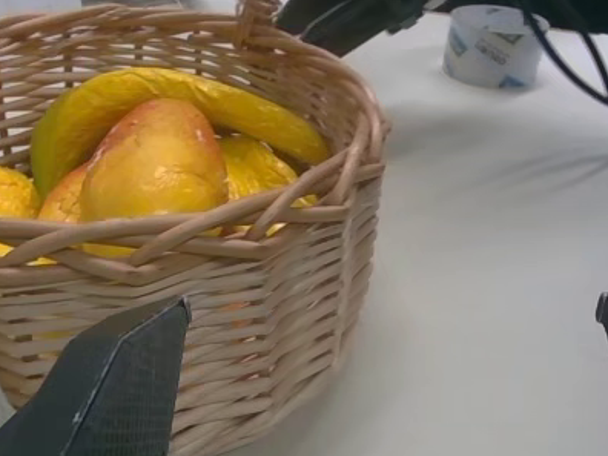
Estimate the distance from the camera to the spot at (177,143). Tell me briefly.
Its depth is about 22 cm.

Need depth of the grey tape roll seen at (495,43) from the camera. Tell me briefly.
Its depth is about 52 cm.

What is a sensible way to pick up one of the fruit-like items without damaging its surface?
Grip it gently

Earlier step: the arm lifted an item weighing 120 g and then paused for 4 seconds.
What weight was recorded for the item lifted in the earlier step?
The item lifted earlier weighed 120 g.

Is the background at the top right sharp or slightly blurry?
Slightly blurry

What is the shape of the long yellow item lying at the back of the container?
Long and curved, like a banana

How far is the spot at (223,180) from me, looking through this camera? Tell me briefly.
About 23 cm.

